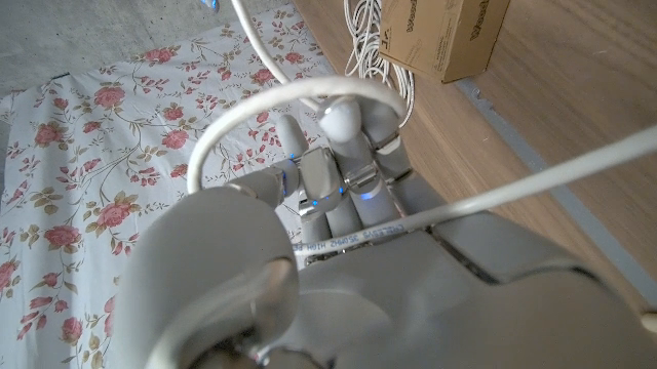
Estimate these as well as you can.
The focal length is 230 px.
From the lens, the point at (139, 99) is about 66 centimetres away.
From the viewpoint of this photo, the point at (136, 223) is 48 centimetres away.
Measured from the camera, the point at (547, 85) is 24 centimetres away.
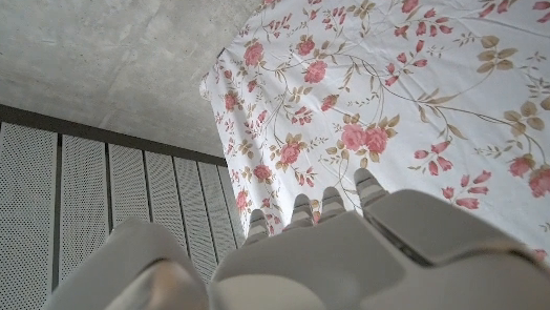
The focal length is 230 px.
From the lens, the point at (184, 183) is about 145 centimetres away.
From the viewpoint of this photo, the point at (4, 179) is 82 centimetres away.
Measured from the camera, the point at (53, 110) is 102 centimetres away.
